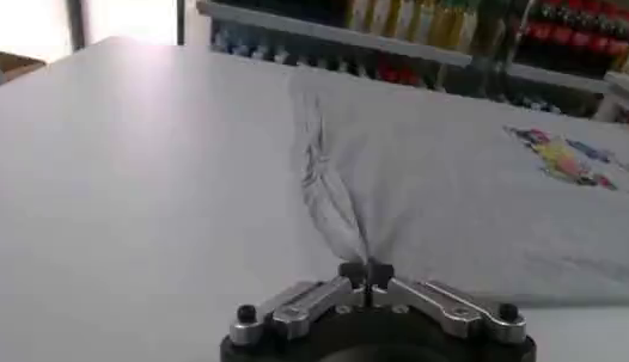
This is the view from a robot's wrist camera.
Operator: please estimate depth for the spot at pixel x=575, y=170
In cm, please.
Robot: 42
Operator: Which is at a greater distance from the camera, the spot at pixel x=620, y=160 or the spot at pixel x=355, y=49?
Robot: spot at pixel x=355, y=49
Operator: Find the distance between the spot at pixel x=46, y=97 and the camera. In cm, please.
Robot: 35
Operator: the spot at pixel x=520, y=72 further than 200 cm from cam
Return a boolean.
Robot: False
Operator: Roughly how far is the spot at pixel x=355, y=49 from the spot at pixel x=575, y=170 in the actual scene (cm)?
Robot: 116
Operator: Work out how far the spot at pixel x=389, y=68 is from the spot at pixel x=46, y=97. In cm, please.
Robot: 118
Operator: The spot at pixel x=520, y=72 to the spot at pixel x=620, y=160, how far (cm)?
Robot: 92
